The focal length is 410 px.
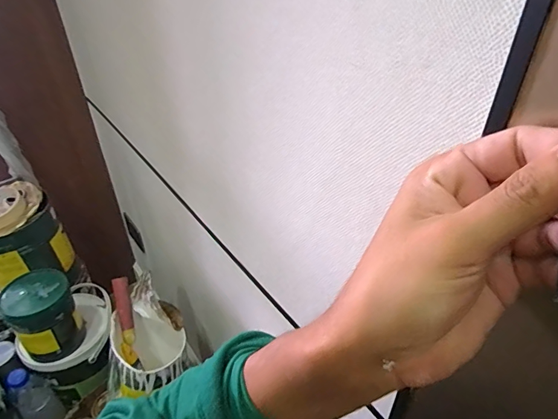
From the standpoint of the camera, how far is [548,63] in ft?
0.549

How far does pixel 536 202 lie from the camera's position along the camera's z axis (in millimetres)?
148

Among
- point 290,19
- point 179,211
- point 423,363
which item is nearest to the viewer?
point 423,363

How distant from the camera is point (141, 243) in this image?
1.081 meters

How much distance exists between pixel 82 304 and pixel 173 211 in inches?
13.14

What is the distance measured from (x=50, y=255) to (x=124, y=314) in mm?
230

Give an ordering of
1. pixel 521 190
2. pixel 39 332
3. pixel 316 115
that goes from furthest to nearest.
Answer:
pixel 316 115 > pixel 39 332 > pixel 521 190

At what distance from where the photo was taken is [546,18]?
0.527 ft

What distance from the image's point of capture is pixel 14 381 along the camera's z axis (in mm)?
681

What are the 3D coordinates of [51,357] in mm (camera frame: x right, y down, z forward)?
(-402, 261, 715)

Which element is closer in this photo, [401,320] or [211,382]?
[401,320]

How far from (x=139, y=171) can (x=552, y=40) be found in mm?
1017

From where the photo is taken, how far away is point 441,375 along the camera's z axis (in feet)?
0.614

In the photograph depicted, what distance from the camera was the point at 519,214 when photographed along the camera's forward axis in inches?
5.92

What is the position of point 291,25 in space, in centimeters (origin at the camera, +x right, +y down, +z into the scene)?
(2.4, -33.7, 75.4)

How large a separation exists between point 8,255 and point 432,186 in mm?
797

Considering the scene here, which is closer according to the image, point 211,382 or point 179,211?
point 211,382

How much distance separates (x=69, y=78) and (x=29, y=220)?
508mm

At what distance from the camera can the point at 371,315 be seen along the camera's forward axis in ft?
0.571

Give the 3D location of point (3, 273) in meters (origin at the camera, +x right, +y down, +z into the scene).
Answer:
(-0.516, 0.120, 0.763)

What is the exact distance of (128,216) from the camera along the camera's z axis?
1.085 m

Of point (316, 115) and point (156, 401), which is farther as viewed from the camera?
point (316, 115)
